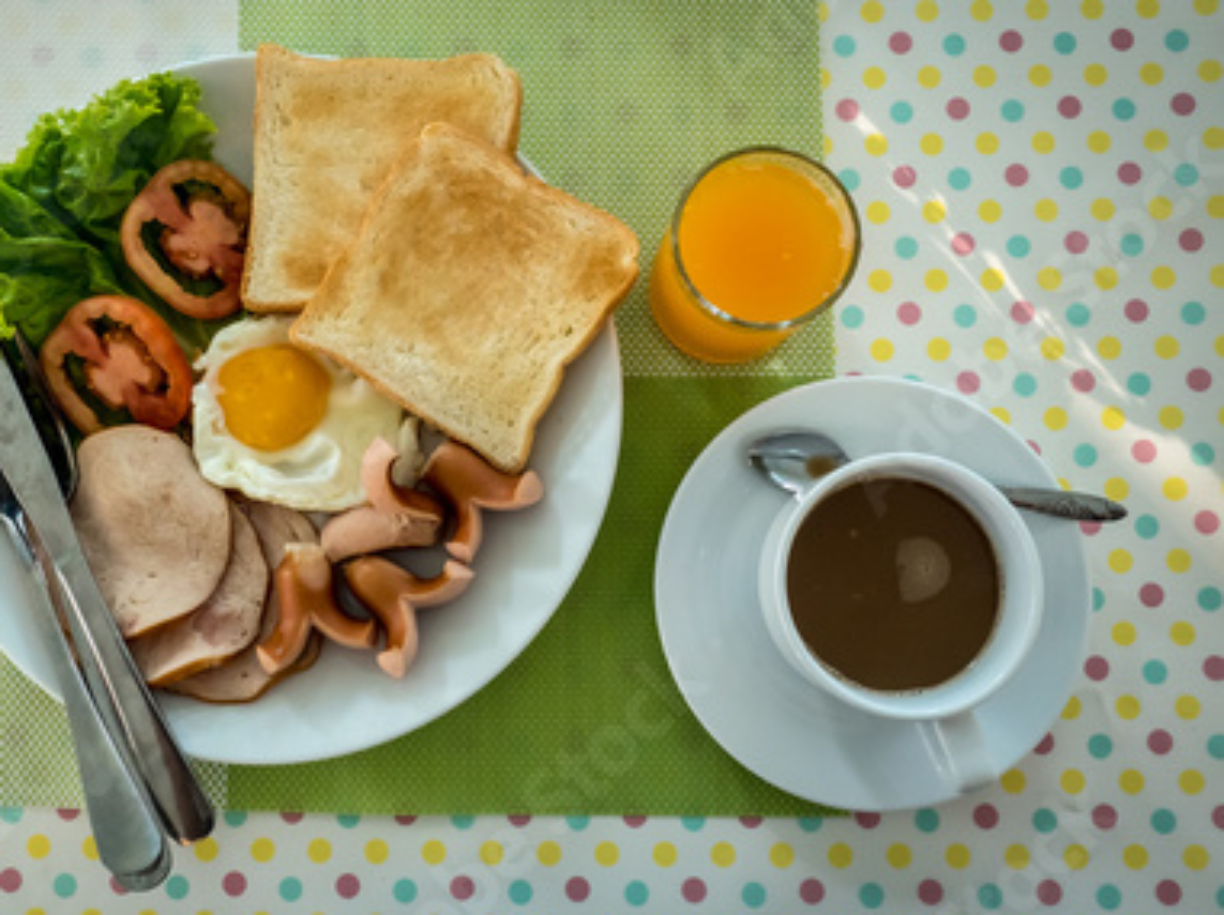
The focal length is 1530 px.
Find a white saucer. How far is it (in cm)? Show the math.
Pixel: (756, 666)
Edge pixels: (840, 807), (849, 380)
Apparent span = sqrt((849 - 840)**2 + (807 - 380)**2) = 427 px
True span ~ 15.1 cm
Distance from the camera = focal length * true span / apparent span = 1530 * 15.1 / 427 = 54.1 cm
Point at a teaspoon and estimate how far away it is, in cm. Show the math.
Pixel: (827, 454)
Edge pixels: (750, 451), (1126, 512)
Apparent span = sqrt((1126 - 750)**2 + (512 - 451)**2) = 381 px
True span ~ 13.3 cm
Distance from the camera = focal length * true span / apparent span = 1530 * 13.3 / 381 = 53.4 cm
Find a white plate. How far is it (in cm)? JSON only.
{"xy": [345, 679], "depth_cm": 54.6}
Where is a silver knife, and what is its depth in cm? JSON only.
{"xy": [85, 601], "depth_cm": 53.3}
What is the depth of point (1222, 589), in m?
0.583
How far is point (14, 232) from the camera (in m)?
0.559
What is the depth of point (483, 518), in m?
0.547
